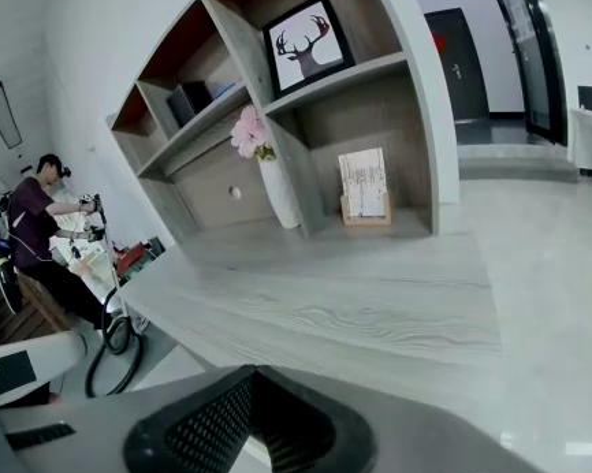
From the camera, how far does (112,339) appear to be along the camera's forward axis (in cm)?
94.6

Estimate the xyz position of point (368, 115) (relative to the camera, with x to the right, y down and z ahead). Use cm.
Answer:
(15.3, -24.6, 40.1)

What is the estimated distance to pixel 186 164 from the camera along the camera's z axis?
0.689 m

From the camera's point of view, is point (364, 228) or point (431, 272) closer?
point (431, 272)

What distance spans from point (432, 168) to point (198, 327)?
45.3cm

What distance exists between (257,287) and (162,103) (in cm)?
56.9

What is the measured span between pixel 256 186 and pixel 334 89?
36.1 cm

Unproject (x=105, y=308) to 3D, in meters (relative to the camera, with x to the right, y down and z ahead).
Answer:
(-1.336, 0.481, 1.019)

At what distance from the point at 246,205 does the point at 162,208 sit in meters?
0.373

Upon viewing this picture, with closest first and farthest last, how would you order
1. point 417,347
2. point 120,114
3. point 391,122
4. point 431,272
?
1. point 417,347
2. point 431,272
3. point 391,122
4. point 120,114

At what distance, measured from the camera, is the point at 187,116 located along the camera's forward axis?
1.553 ft

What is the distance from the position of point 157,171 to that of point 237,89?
0.589 m

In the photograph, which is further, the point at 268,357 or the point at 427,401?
the point at 268,357

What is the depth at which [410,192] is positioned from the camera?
1.452 ft

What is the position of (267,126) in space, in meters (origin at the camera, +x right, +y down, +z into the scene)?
(-0.047, -0.204, 0.364)

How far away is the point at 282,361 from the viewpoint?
0.702 ft

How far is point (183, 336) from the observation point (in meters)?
0.290

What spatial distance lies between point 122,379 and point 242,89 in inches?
51.70

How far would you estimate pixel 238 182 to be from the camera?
0.647m

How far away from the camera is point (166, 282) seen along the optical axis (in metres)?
0.505

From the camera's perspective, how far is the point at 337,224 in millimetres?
479

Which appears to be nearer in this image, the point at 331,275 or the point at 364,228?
the point at 331,275

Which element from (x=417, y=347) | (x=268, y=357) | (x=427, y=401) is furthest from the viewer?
(x=268, y=357)
